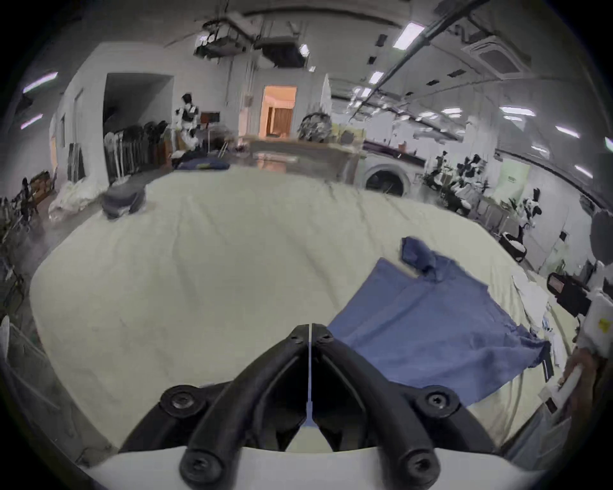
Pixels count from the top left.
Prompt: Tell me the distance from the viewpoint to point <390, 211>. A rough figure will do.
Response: Roughly 0.7 metres from the viewpoint.

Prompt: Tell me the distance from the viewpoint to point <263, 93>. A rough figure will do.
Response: Roughly 4.6 metres from the viewpoint.

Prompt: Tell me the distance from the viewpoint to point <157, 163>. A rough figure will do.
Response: Roughly 3.0 metres from the viewpoint.

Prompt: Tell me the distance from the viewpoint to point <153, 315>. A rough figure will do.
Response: Roughly 0.2 metres from the viewpoint.

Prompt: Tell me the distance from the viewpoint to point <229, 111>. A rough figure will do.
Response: Roughly 4.4 metres from the viewpoint.

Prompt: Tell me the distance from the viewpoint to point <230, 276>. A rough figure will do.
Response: Roughly 0.3 metres from the viewpoint.

